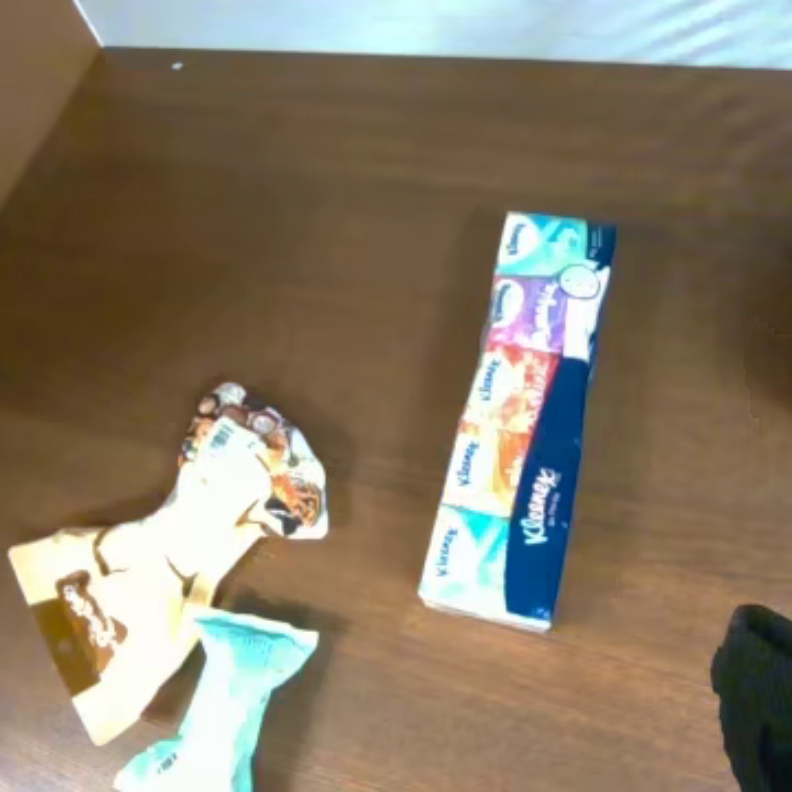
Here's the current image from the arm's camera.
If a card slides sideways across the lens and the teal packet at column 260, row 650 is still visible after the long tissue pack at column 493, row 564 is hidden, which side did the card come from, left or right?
right
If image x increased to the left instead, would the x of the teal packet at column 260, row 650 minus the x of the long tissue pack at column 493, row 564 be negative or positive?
positive
